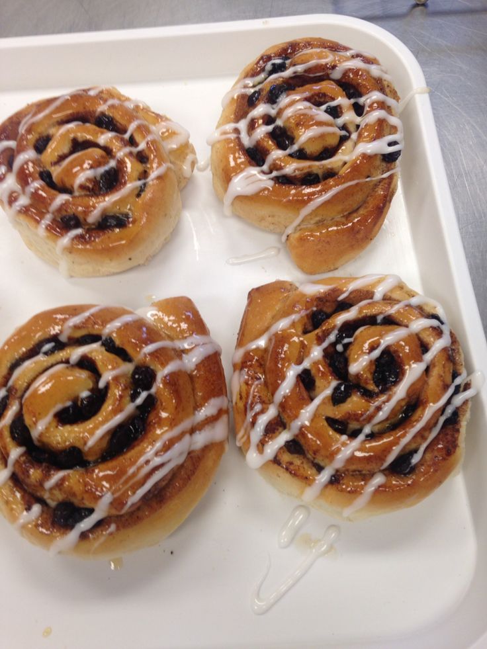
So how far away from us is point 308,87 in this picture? 36.5 cm
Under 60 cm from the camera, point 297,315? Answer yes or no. Yes
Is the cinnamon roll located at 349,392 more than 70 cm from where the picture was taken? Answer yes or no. No
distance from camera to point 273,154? 35.4 cm
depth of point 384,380 32.2 cm
